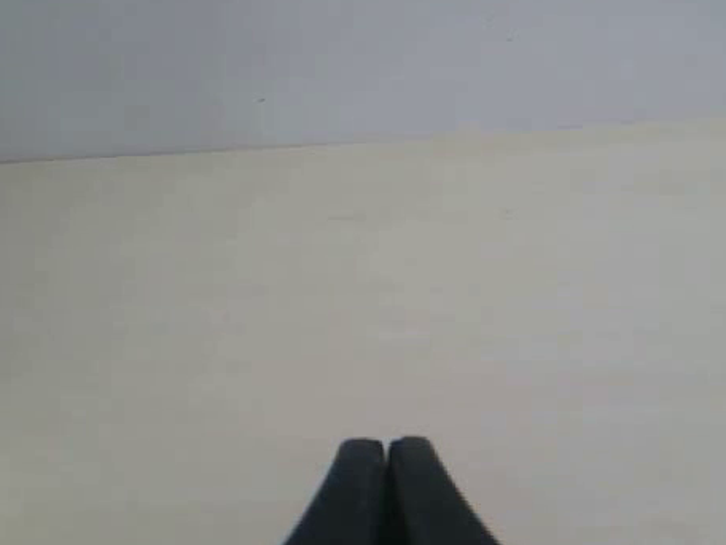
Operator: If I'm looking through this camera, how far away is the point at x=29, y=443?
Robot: It's roughly 0.393 metres from the lens.
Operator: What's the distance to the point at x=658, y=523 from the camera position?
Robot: The depth is 0.335 metres.
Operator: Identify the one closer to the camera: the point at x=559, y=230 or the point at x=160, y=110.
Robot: The point at x=559, y=230 is nearer.
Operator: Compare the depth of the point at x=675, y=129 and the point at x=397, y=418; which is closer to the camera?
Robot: That's the point at x=397, y=418.
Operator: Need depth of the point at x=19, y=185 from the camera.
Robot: I'd estimate 0.631 metres.
